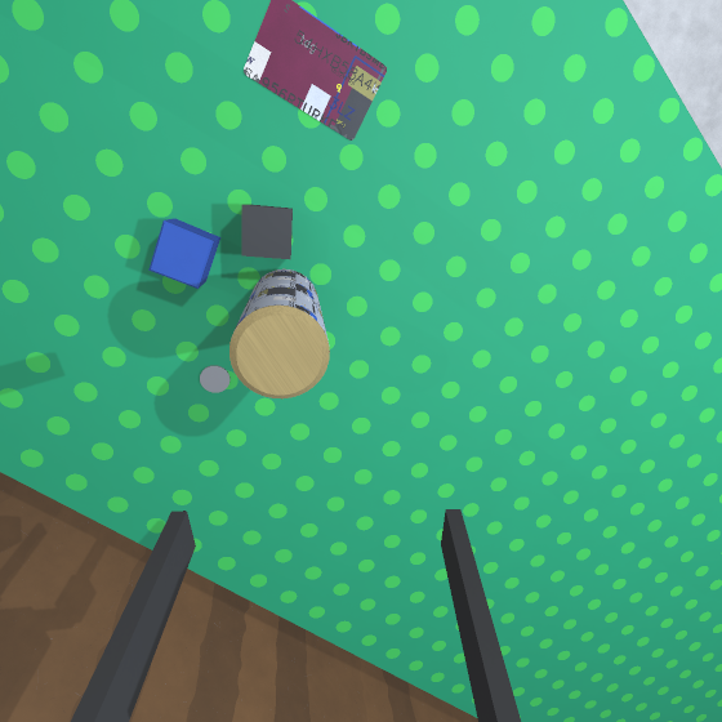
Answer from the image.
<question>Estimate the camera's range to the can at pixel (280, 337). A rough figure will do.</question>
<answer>about 22cm</answer>
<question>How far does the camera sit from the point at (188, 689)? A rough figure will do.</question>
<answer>about 60cm</answer>
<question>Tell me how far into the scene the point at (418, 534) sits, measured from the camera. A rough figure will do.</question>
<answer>about 46cm</answer>
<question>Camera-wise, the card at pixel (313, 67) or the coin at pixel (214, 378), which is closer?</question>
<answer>the card</answer>
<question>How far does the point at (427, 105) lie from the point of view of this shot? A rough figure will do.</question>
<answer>about 32cm</answer>
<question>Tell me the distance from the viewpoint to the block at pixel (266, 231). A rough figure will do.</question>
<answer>about 30cm</answer>
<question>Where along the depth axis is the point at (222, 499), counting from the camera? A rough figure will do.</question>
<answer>about 41cm</answer>
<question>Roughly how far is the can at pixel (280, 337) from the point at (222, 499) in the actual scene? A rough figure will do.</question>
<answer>about 25cm</answer>
